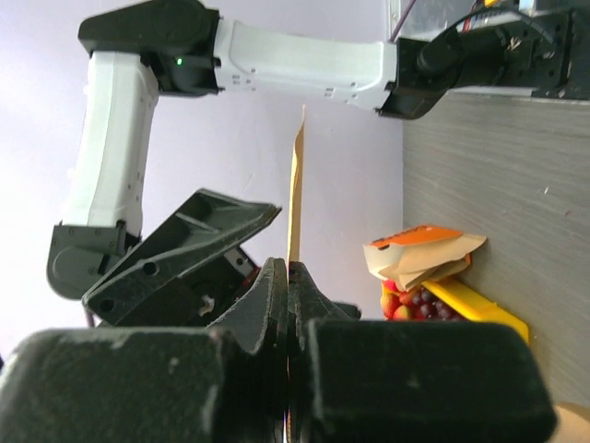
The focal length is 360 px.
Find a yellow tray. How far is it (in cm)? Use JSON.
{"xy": [474, 306], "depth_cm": 50.7}
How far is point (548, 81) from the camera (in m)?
0.37
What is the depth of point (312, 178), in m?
0.77
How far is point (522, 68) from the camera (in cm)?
39.3
